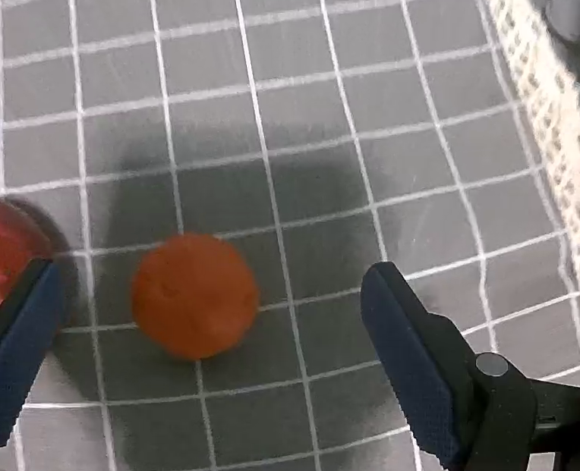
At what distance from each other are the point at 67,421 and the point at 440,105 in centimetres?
21.3

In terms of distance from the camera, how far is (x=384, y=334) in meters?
0.11

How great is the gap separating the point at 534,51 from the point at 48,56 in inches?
9.61

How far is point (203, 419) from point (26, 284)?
0.347 ft

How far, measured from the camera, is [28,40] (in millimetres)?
185

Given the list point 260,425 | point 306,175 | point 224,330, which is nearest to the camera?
point 224,330

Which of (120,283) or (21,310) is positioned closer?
(21,310)

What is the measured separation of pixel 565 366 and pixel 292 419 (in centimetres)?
11.9

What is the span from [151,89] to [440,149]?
13.4 cm

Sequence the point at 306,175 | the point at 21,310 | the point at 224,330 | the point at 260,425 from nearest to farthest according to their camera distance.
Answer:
the point at 21,310 < the point at 224,330 < the point at 260,425 < the point at 306,175

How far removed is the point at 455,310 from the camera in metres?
0.19

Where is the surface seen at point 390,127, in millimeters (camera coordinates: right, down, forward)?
(46, -47, 204)

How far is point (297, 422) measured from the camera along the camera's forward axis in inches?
6.99

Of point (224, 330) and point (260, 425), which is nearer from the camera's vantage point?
point (224, 330)

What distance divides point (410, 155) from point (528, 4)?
11.8 cm

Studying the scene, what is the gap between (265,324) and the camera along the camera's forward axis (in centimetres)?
18.7

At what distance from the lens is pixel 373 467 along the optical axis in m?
0.18

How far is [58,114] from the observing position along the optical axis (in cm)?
19.0

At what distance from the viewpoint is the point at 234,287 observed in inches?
6.05

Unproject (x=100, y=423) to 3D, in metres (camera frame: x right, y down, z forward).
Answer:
(-0.072, 0.080, 0.169)

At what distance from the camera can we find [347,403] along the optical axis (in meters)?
0.18

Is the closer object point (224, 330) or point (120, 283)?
point (224, 330)

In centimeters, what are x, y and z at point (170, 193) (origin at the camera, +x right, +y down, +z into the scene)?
(-5.1, -1.7, 19.4)
